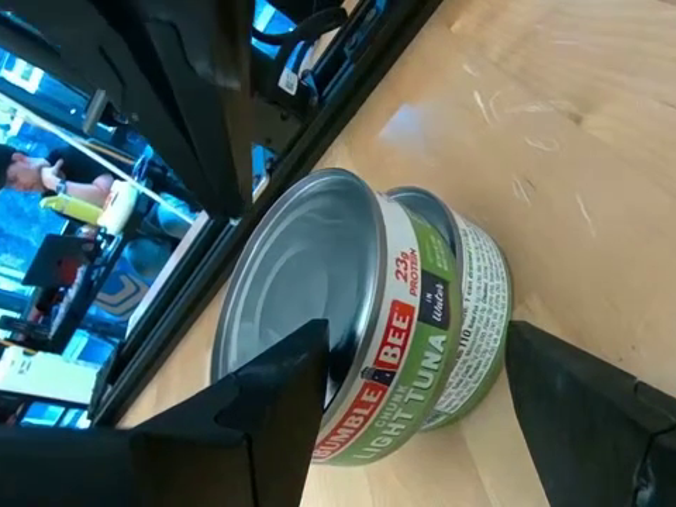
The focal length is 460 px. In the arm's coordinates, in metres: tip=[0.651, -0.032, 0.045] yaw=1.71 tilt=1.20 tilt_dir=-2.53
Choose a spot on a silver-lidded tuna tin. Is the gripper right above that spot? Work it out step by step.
Silver-lidded tuna tin: pixel (364, 317)
Going straight down, the gripper lands at: (422, 337)
Offset right in the picture: about -0.001 m
Offset up in the picture: about 0.000 m
Picture right, in the arm's axes = (cos(yaw), sin(yaw)) = (cos(1.71), sin(1.71)) = (-0.139, 0.990)
Picture up, in the arm's axes = (-sin(yaw), cos(yaw)) = (-0.990, -0.139)
Move = offset right * picture right + offset up * picture up = -0.001 * (-0.139, 0.990) + 0.000 * (-0.990, -0.139) = (0.000, -0.001) m
New position = tip + move = (0.651, -0.032) + (0.000, -0.001) = (0.651, -0.033) m
Distance to move = sqrt(0.000^2 + (-0.001)^2) = 0.001 m
Lined up (within 0.02 m)? 0.001 < 0.02, so yes
